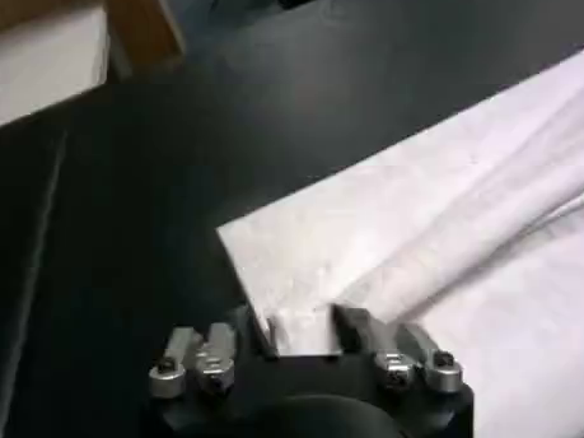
depth separation the T-shirt at (493, 223) to the surface at (211, 217): 10.5cm
lens-to-surface at (185, 107) distance: 48.7cm
farther one between the surface at (454, 204) and the surface at (578, 66): the surface at (578, 66)
